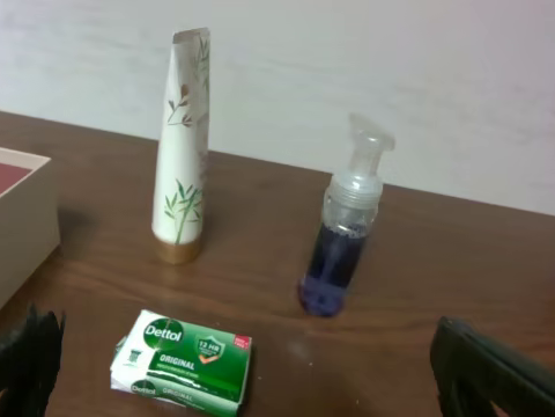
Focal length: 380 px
1. Would lining up on the pump bottle at (343, 226) mean heading right?
1) Yes
2) No
1
2. camera to the white tube at (180, 147) distance pls
1) 12.2in
2) 18.5in
1
3. Break down the path from the hand to the green soap box at (186, 356) into its three gripper-frame parts.
1) left by 1.6in / up by 4.8in / forward by 4.4in
2) right by 1.6in / up by 4.8in / forward by 4.4in
3) right by 1.6in / down by 4.8in / forward by 4.4in
4) left by 1.6in / down by 4.8in / forward by 4.4in
4
4. Robot, how far forward along the gripper's axis is the pump bottle at (343, 226) from your fingertips?
1) 15.2in
2) 30.9in
3) 7.5in
3
